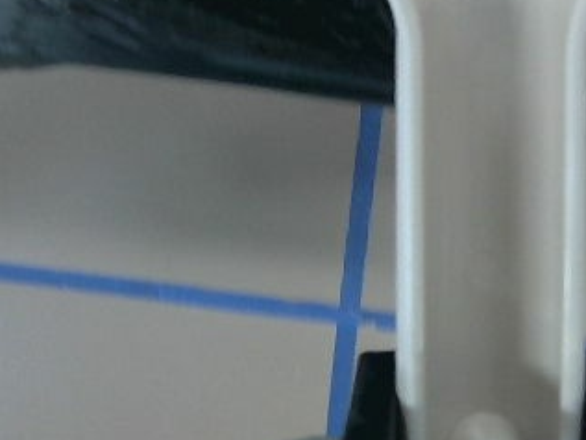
Of point <37, 61> and point <326, 409>, which one is farther from the camera?
Answer:
Point <326, 409>.
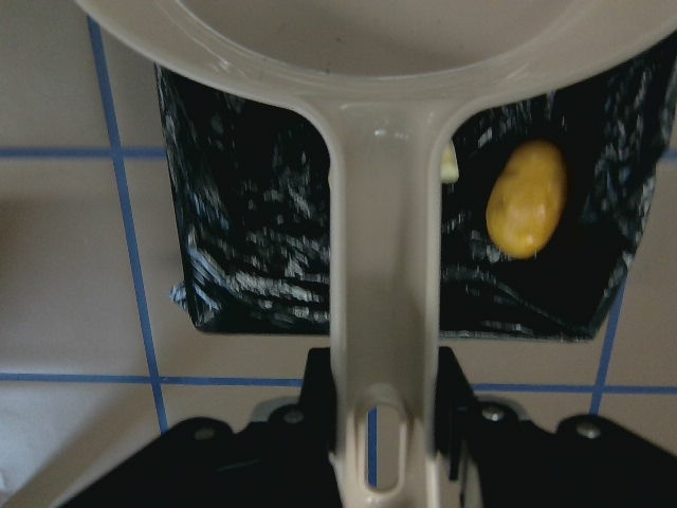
Of point <98, 132> and point <435, 47>, which one is farther from the camera?
Answer:
Point <98, 132>.
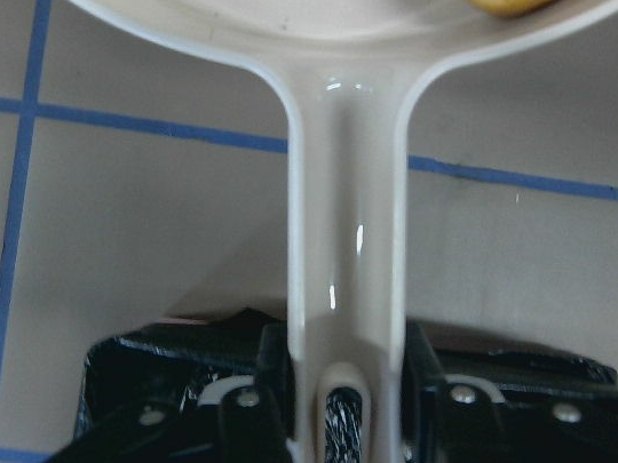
Of point <17, 342> and point <253, 336>, which one is farther from the camera?
Answer:
Point <17, 342>.
